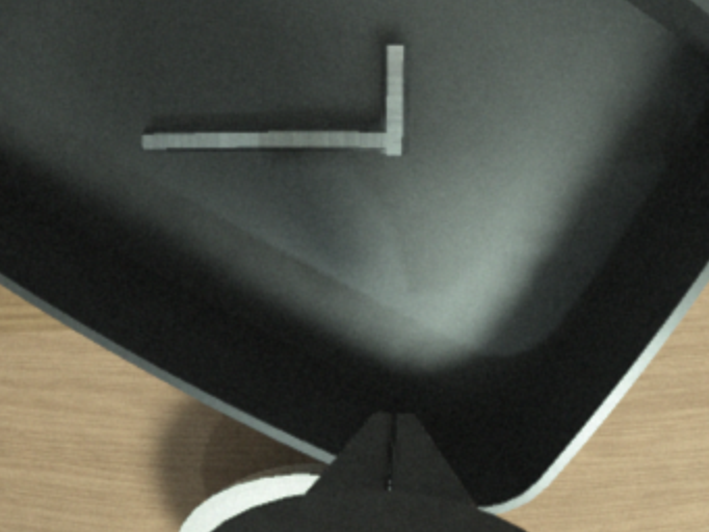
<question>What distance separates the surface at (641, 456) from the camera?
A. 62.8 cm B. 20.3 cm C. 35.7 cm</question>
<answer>B.</answer>
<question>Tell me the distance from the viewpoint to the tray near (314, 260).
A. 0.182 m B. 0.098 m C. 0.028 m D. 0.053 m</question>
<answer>A.</answer>
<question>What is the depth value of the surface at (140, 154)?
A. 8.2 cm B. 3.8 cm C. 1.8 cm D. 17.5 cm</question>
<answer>D.</answer>
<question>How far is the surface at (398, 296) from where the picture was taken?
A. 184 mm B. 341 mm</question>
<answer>A.</answer>
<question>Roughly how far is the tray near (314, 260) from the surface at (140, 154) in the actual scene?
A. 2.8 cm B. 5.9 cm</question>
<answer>B.</answer>
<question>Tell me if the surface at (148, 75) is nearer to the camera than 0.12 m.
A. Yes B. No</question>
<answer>B.</answer>
